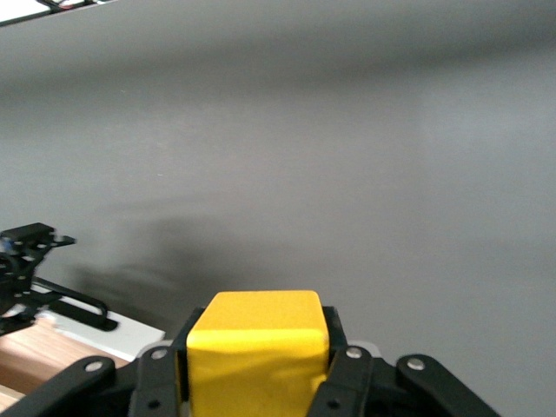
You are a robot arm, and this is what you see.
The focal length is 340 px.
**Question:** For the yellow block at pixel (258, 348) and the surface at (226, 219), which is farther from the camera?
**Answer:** The surface at (226, 219).

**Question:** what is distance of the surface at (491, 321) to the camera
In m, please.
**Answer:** 0.57 m.

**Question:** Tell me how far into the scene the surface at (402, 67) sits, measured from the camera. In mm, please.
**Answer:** 515 mm.

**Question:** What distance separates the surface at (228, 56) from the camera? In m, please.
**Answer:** 0.56 m.

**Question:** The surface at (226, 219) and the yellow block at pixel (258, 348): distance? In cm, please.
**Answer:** 49 cm.

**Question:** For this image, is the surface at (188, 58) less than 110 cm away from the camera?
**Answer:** Yep.

